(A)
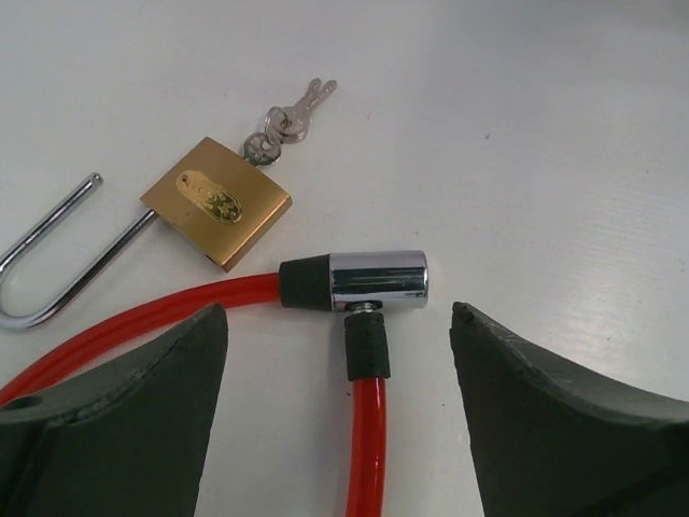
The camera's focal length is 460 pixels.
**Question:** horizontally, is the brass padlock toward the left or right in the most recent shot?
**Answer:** Left.

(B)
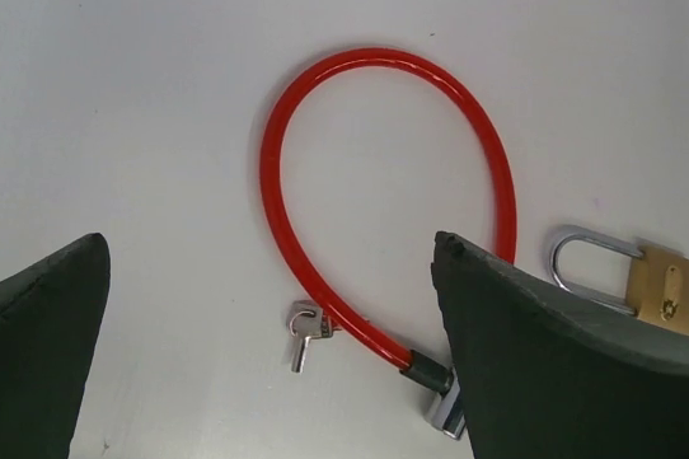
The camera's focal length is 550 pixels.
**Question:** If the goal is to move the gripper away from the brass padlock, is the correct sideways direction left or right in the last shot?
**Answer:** Left.

